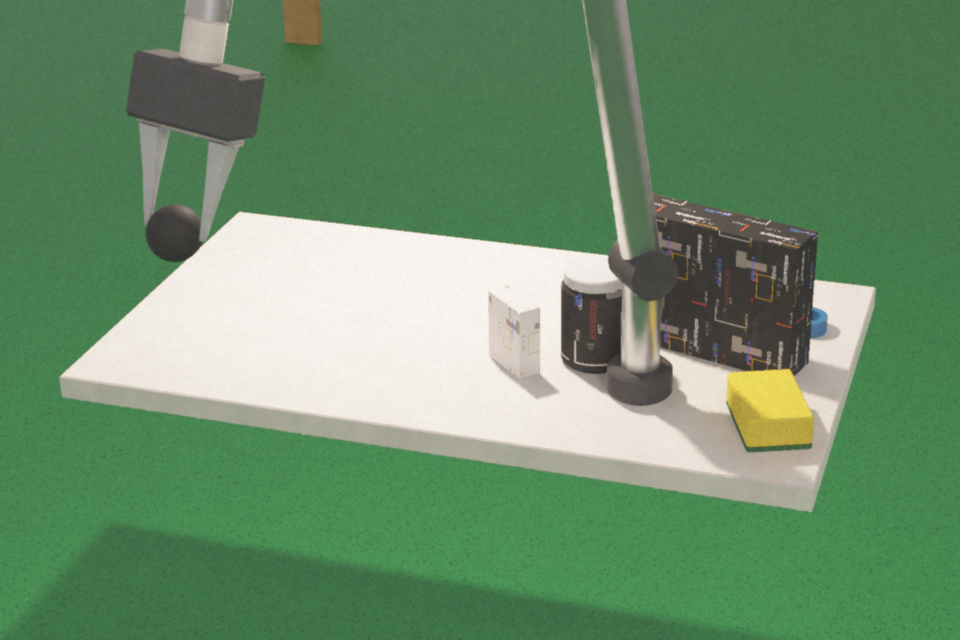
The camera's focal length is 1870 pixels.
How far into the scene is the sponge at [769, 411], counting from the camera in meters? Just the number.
2.0
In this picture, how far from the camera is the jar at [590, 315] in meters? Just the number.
2.1
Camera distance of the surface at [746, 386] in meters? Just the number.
2.0
